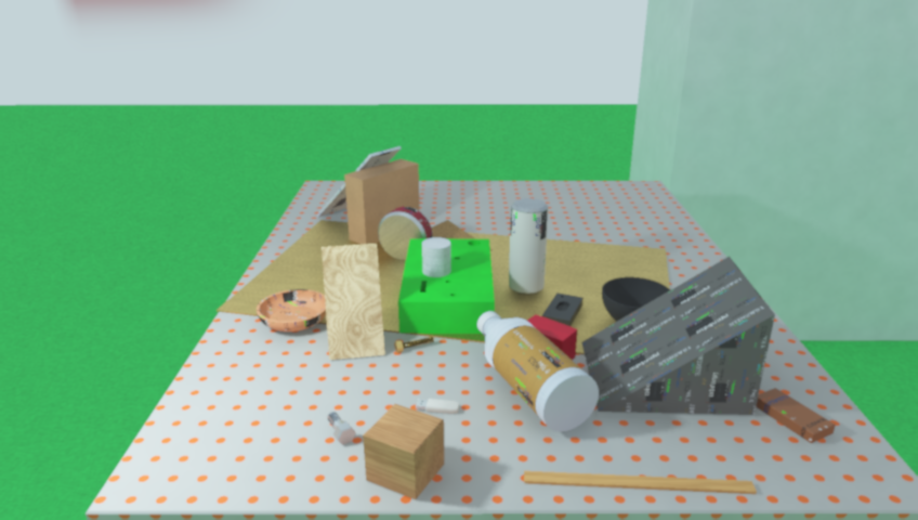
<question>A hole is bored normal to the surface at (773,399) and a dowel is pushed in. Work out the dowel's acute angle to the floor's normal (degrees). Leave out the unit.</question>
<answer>1</answer>
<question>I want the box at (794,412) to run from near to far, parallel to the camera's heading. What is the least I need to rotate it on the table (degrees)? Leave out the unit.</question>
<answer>28</answer>
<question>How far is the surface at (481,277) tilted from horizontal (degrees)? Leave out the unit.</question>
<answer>0</answer>
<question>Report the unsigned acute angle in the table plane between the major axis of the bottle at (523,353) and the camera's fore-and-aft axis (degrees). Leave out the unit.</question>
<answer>25</answer>
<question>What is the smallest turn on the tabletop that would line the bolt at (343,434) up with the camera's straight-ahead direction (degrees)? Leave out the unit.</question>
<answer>32</answer>
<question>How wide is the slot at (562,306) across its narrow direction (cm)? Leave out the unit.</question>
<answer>1.6</answer>
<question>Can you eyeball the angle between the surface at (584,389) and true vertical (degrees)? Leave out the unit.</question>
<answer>0</answer>
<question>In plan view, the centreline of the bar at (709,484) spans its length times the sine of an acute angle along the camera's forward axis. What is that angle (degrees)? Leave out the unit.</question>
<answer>4</answer>
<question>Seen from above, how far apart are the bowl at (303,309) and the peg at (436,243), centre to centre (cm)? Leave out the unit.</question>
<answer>20.2</answer>
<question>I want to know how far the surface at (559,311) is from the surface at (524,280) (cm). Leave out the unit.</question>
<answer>8.5</answer>
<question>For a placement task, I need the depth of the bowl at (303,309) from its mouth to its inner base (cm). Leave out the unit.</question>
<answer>2.0</answer>
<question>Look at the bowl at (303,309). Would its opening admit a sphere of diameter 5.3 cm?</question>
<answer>Yes.</answer>
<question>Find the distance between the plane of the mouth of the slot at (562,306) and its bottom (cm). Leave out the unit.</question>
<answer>0.6</answer>
